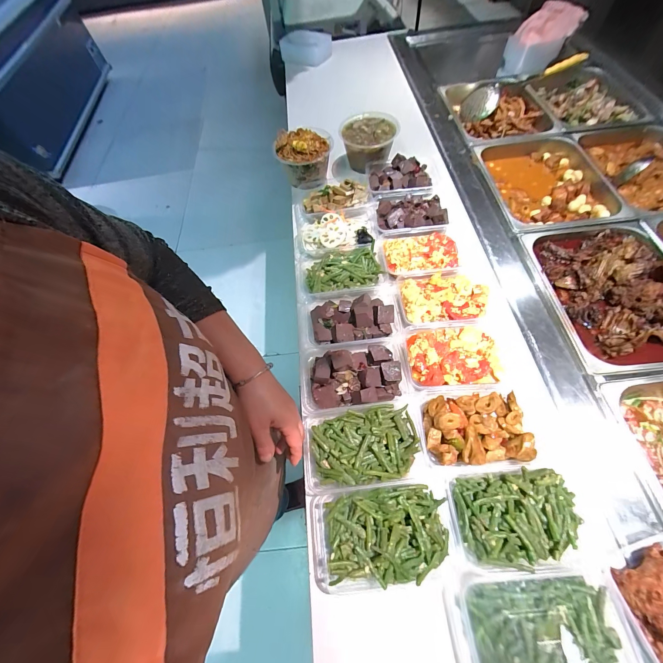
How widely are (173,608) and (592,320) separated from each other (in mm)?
709

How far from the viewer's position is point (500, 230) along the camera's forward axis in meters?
0.63

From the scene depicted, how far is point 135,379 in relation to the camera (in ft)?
0.64

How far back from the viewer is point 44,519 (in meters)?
0.13

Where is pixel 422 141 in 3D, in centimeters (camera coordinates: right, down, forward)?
(28.2, -59.1, 90.3)

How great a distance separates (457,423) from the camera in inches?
16.58

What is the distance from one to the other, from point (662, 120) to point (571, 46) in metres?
0.64

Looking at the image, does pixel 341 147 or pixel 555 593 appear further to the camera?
pixel 341 147

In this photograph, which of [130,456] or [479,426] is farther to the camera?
[479,426]

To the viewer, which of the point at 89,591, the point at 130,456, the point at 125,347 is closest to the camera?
the point at 89,591

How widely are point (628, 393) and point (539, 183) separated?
21.84 inches

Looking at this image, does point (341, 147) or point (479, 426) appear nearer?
point (479, 426)

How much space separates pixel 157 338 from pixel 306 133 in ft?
2.11

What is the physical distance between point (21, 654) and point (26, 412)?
99 mm

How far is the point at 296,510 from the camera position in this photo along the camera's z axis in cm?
112.0

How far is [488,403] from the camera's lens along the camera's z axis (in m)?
0.43

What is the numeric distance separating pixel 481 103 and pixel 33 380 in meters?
1.22

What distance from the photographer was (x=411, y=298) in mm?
531

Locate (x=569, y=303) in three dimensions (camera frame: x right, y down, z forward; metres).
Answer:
(0.457, -0.054, 0.558)

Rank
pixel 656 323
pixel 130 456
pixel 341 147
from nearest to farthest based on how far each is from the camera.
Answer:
pixel 130 456
pixel 656 323
pixel 341 147

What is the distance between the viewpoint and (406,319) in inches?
20.13

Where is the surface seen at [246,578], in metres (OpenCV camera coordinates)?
(-0.308, 0.894, 1.050)

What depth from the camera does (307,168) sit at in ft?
2.18
